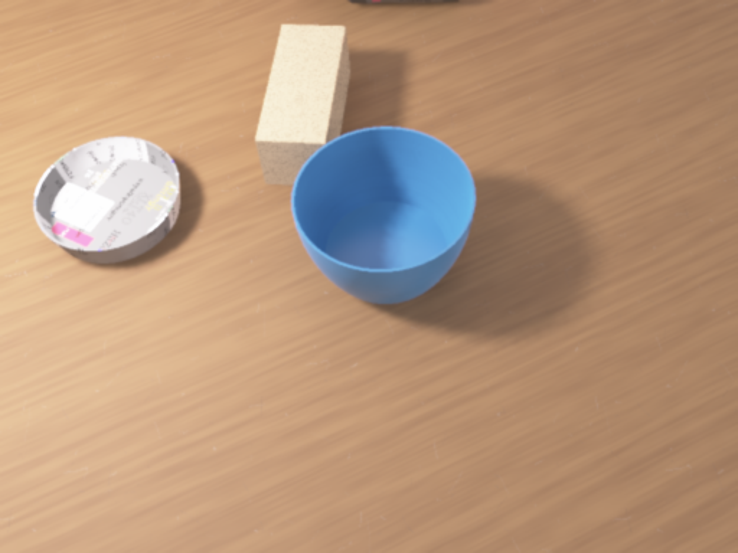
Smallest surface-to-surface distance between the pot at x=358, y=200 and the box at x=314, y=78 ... 1.5 cm
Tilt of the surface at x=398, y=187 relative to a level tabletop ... 68°
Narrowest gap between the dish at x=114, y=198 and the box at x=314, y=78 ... 6.8 cm
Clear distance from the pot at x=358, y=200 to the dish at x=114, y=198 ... 11.0 cm
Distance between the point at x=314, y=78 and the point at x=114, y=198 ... 19.5 cm
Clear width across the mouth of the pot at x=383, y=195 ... 12.9 cm
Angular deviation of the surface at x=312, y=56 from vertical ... 90°
